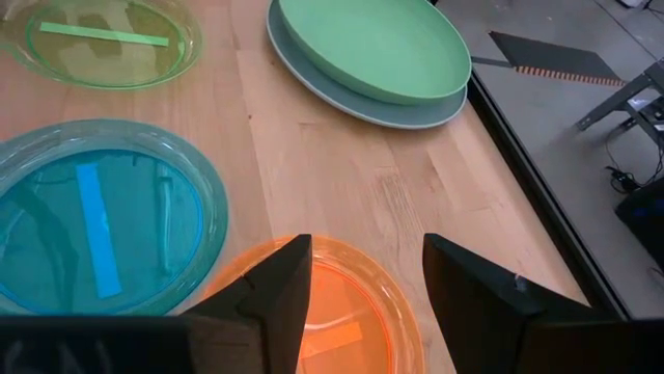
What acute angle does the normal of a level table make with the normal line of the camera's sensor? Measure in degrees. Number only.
38
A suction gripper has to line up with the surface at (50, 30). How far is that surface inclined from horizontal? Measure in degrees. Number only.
1
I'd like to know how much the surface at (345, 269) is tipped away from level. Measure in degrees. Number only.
11
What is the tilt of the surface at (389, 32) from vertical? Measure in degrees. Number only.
70
